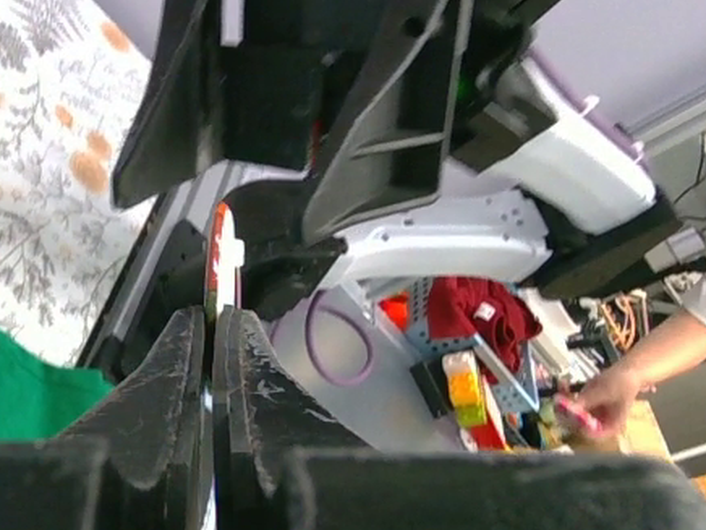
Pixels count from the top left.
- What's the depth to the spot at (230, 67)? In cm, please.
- I'd say 28.0 cm.
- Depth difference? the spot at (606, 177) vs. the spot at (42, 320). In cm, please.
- The spot at (606, 177) is 7.7 cm farther back.
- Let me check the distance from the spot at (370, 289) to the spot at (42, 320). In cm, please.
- About 50.5 cm.
